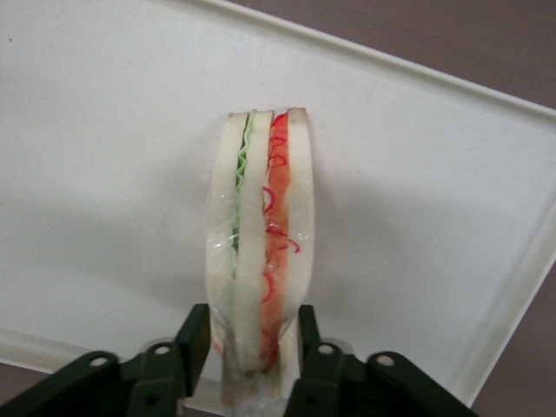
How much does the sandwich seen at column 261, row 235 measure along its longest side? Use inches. It measures roughly 5.9 inches.
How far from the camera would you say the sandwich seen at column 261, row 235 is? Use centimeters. That's 15.1 centimeters.
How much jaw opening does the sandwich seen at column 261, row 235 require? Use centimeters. About 4.8 centimeters.
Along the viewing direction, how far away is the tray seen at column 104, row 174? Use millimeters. It's about 212 millimeters away.
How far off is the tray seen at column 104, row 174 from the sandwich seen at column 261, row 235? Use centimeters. Around 12.4 centimeters.
